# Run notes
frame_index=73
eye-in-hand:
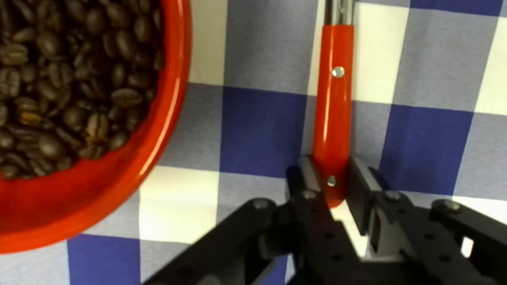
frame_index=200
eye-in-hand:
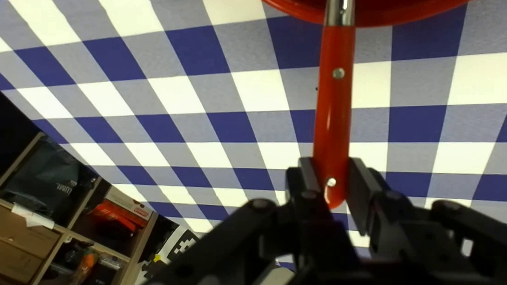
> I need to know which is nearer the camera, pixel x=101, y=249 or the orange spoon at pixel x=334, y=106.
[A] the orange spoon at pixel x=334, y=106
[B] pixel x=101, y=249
A
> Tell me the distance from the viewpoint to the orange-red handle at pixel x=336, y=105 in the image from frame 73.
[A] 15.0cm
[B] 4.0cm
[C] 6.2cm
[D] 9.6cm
A
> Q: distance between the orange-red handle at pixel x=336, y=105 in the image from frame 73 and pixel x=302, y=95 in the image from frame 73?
1.8cm
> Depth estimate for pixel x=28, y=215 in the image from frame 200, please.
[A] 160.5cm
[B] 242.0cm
A
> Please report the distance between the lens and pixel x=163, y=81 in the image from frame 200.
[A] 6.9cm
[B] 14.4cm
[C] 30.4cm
C
